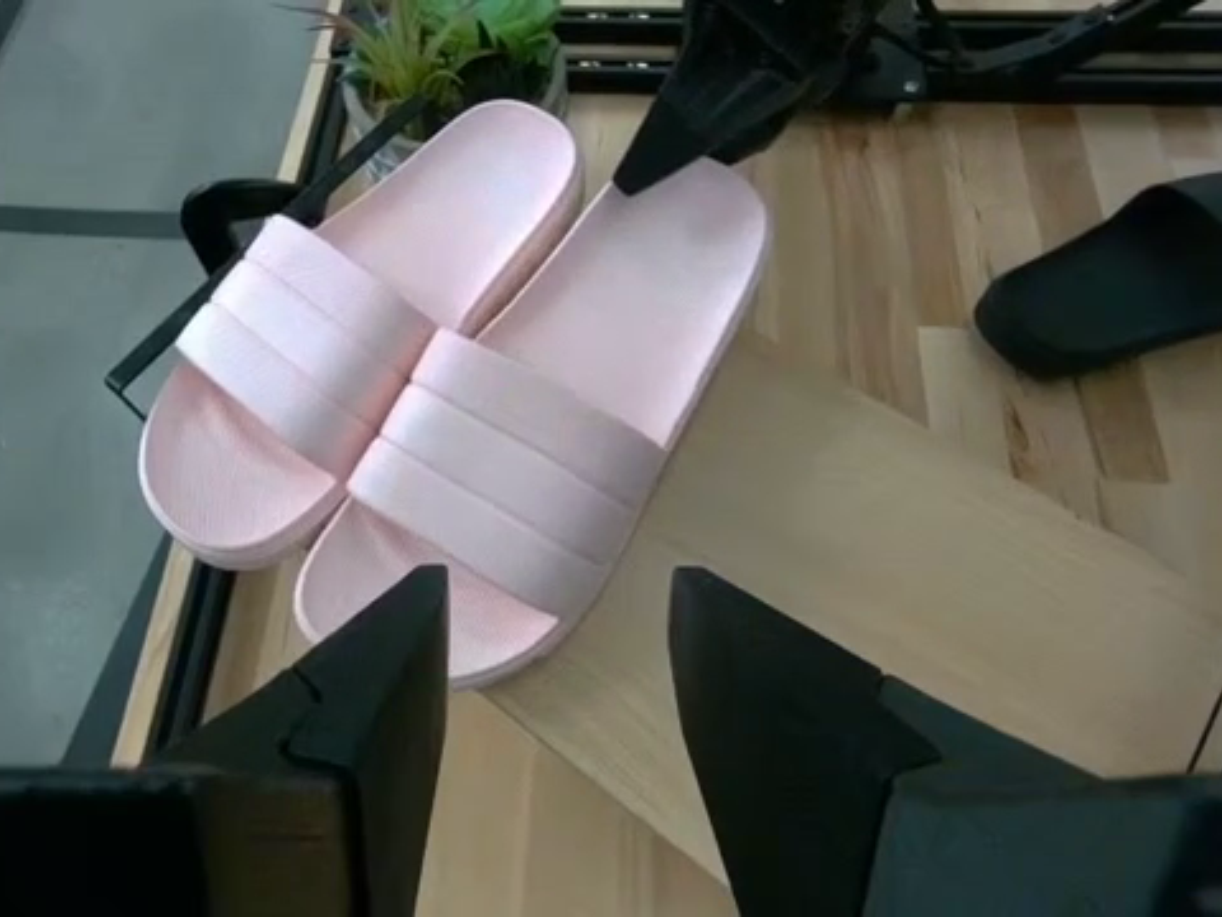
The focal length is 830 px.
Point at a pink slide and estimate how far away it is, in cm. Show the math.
Pixel: (502, 482)
Edge pixels: (425, 353), (654, 475)
Size in pixels = √((654 − 425)² + (475 − 353)²) = 259 px
True size ≈ 9.3 cm
Depth = focal length × true size / size in pixels = 830 × 9.3 / 259 = 29.8 cm
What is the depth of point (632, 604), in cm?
31.4
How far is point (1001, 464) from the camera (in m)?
0.49
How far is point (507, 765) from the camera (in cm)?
43.4
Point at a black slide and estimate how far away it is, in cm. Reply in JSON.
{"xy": [1187, 268], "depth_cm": 49.5}
